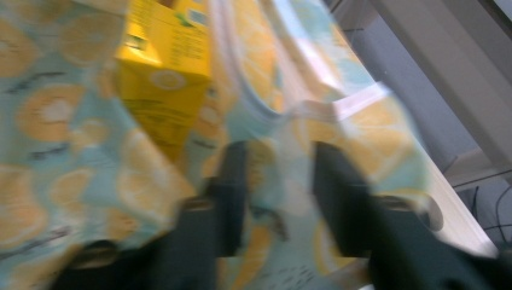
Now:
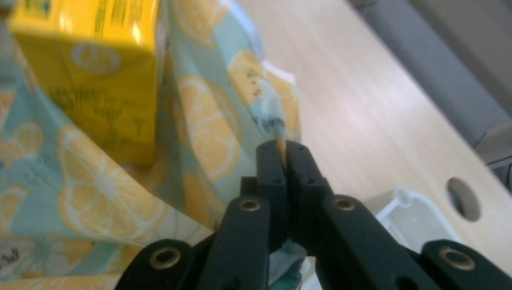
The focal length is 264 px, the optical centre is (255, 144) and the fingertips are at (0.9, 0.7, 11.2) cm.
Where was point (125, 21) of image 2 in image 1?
[191, 57]
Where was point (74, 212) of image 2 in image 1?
[127, 193]
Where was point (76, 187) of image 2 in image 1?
[132, 176]
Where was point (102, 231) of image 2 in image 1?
[148, 211]
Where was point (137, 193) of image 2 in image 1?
[179, 185]
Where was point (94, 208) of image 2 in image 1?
[145, 193]
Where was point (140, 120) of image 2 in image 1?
[182, 127]
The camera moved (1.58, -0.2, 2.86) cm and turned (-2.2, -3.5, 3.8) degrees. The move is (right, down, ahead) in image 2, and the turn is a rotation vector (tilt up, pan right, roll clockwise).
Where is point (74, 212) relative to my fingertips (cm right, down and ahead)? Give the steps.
Same point in image 1: (127, 193)
Lens distortion: small
Corrected for the turn = (127, 193) rotated by (2.2, 3.5, -3.8) degrees = (150, 189)
Disparity in x = 150 − 74 = 76 px
Pixels from centre = 150 − 255 = -105 px
Depth = (focal length × move right − pixels from centre × move ahead) / disparity = (264 × 1.58 − (-105) × 2.86) / 76 = (417.12 − (-300.3)) / 76 = 717.42 / 76 = 9.4 cm
Right of the camera = (x − centre x) × depth / focal length = (74 − 255) × 9.4 / 264 = -6.4 cm
Down from the camera = (y − centre y) × depth / focal length = (212 − 144) × 9.4 / 264 = 2.4 cm
From the fingertips = (right, down, depth) − fingertips = (-6.4, 2.4, 9.4) − (0.9, 0.7, 11.2) = (-7.3, 1.7, -1.8) cm
Would the fingertips close on that exact spot? no
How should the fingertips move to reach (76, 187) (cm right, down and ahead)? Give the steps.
Same point in image 1: (132, 176)
Lens distortion: small
Corrected for the turn = (132, 176) rotated by (2.2, 3.5, -3.8) degrees = (154, 172)
Disparity in x = 154 − 76 = 78 px
Pixels from centre = 154 − 255 = -101 px
Depth = (focal length × move right − pixels from centre × move ahead) / disparity = (264 × 1.58 − (-101) × 2.86) / 78 = (417.12 − (-288.86)) / 78 = 705.98 / 78 = 9.1 cm
Right of the camera = (x − centre x) × depth / focal length = (76 − 255) × 9.1 / 264 = -6.2 cm
Down from the camera = (y − centre y) × depth / focal length = (187 − 144) × 9.1 / 264 = 1.5 cm
From the fingertips = (right, down, depth) − fingertips = (-6.2, 1.5, 9.1) − (0.9, 0.7, 11.2) = (-7.1, 0.8, -2.1) cm
Would the fingertips close on that exact spot? no
